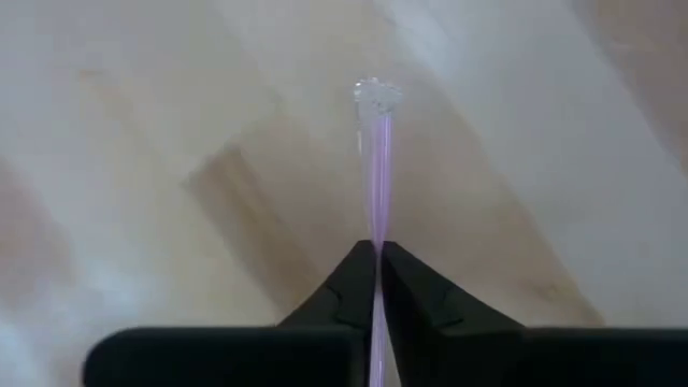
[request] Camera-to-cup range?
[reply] not in view
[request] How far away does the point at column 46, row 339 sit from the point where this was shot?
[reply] 0.140 m
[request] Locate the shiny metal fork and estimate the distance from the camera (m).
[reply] no shiny metal fork in this image
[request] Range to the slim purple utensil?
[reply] 0.117 m
